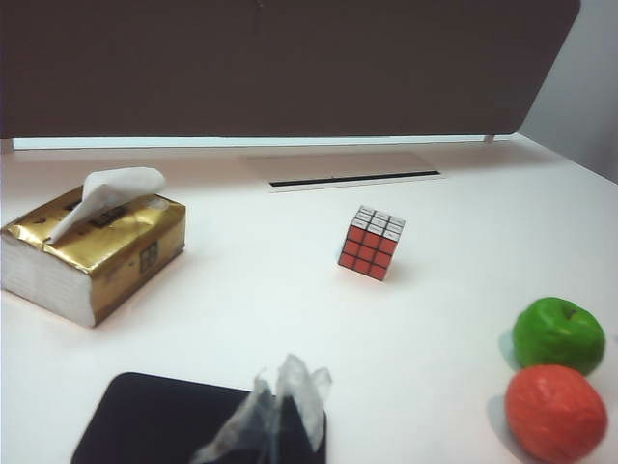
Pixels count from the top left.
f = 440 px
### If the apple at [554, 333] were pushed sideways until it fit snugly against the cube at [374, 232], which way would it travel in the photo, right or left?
Left

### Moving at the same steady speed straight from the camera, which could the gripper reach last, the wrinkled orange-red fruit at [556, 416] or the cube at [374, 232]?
The cube

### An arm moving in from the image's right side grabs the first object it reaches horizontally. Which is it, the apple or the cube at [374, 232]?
The apple

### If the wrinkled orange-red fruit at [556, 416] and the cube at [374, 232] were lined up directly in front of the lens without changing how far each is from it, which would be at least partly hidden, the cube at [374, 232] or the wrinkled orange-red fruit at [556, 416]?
The cube

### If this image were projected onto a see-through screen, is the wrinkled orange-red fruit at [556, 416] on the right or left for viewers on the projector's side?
Right

